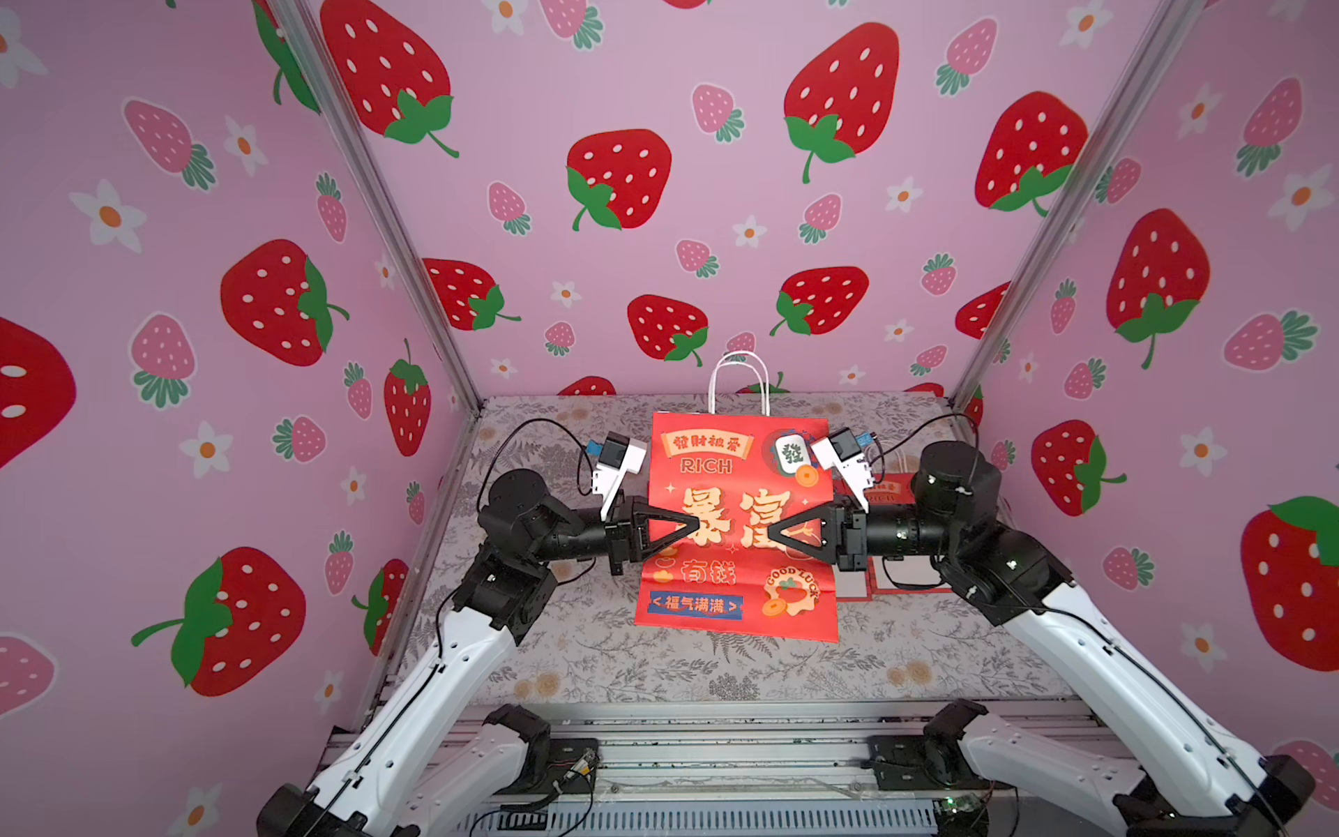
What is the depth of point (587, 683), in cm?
83.5
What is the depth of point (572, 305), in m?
1.082
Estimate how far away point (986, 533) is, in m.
0.519
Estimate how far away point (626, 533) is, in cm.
53.8
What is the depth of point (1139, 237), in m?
0.771
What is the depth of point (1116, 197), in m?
0.822
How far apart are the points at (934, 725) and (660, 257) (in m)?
0.896
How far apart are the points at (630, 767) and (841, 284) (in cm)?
95.2
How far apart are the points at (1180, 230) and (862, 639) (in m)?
0.760
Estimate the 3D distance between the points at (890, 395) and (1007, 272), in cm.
35.4
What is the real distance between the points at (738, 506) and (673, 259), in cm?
60.9
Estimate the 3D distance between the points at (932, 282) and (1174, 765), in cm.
87.5
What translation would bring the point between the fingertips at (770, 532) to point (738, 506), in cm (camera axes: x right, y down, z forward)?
-3.7, -3.0, -0.3
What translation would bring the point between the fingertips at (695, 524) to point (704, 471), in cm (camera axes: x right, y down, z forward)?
0.9, -6.2, -1.1
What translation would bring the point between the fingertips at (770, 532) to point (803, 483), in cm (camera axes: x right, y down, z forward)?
3.6, -5.7, -0.8
